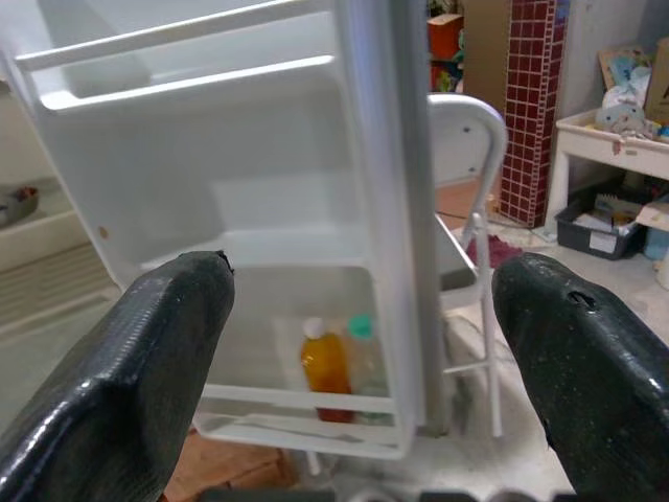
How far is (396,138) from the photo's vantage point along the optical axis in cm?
41.5

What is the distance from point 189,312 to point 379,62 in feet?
1.136

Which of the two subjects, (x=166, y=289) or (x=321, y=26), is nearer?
(x=166, y=289)

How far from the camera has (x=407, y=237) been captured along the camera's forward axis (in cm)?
48.0

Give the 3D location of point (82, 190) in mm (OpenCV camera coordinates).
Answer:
(-301, -74, 494)

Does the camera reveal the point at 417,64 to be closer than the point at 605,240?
Yes

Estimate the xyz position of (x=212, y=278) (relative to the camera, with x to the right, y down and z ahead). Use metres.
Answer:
(-0.026, 0.005, 0.087)

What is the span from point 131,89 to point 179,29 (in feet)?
0.358

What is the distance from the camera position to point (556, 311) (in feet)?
0.254

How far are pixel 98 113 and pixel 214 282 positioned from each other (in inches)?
18.44

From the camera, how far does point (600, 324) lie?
0.223 feet

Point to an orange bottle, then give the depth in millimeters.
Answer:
(325,368), 636 millimeters

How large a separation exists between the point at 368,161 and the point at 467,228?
1.630ft

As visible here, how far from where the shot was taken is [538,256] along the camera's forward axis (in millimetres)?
94

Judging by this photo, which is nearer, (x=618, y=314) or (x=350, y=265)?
(x=618, y=314)

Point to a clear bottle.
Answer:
(363, 357)

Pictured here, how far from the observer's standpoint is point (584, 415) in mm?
70

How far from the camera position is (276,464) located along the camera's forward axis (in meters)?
0.840

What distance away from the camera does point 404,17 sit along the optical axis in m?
0.376
